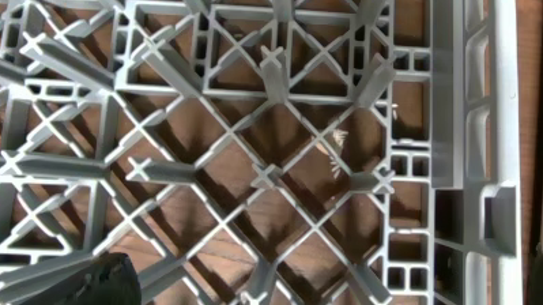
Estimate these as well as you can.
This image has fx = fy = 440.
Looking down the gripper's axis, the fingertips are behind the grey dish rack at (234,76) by 7.7 inches.
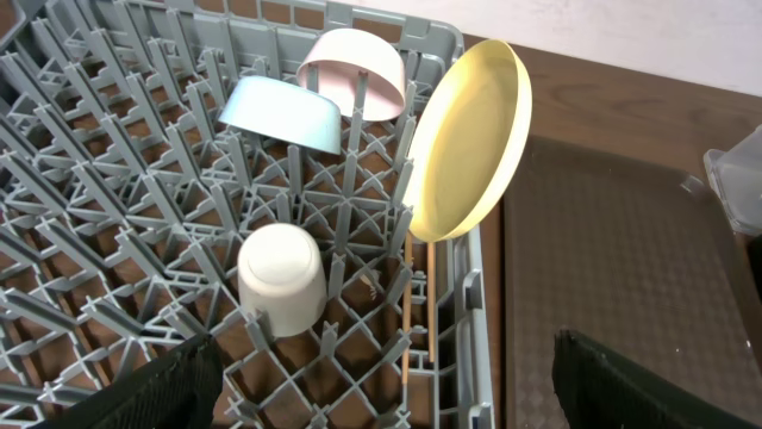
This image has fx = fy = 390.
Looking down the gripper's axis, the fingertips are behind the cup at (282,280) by 5.7 inches.
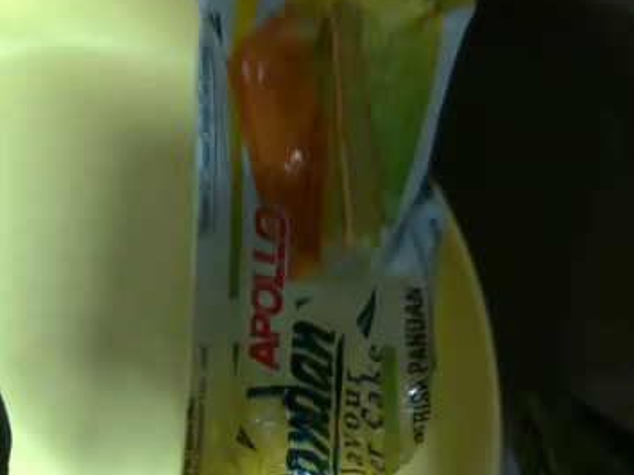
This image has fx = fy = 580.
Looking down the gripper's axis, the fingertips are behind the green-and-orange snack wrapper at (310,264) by 0.9 inches.
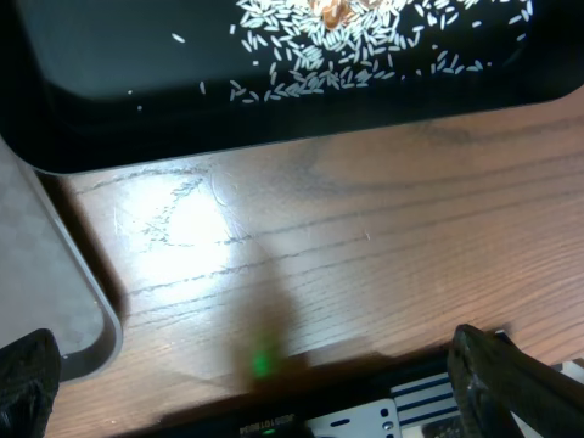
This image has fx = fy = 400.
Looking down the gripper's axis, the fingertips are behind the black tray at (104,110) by 5.4 inches.
